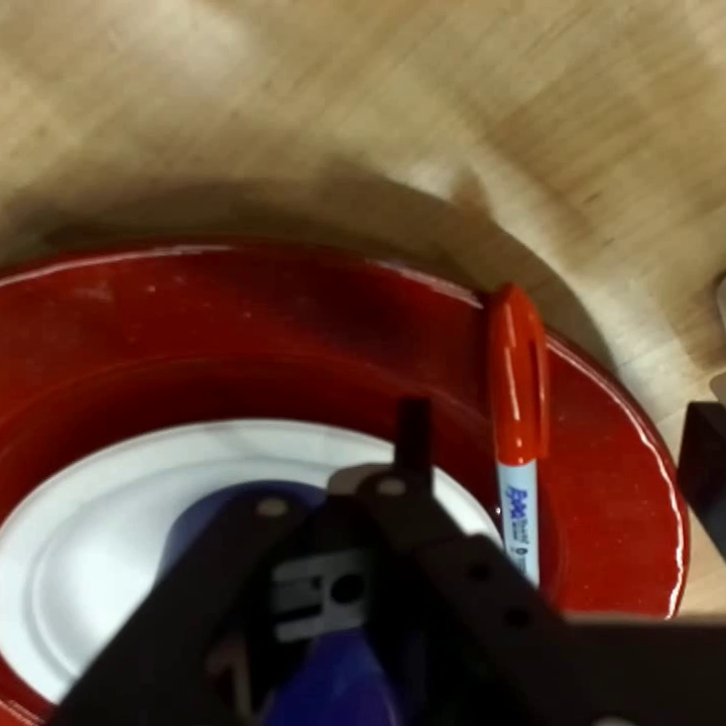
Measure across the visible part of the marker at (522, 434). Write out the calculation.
Real size ≈ 1.3 cm
Edge pixels: (492, 436), (548, 434)
Size in pixels = sqrt((548 - 492)^2 + (436 - 434)^2) = 56 px
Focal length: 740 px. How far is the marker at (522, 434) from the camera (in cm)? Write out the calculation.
Distance from the camera = focal length * real size / size in pixels = 740 * 1.3 / 56 = 17.2 cm
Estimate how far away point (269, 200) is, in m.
0.168
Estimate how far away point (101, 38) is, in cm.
14.5
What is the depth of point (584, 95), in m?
0.162
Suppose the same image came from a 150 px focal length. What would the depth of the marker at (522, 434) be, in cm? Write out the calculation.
Distance from the camera = focal length * real size / size in pixels = 150 * 1.3 / 56 = 3.5 cm
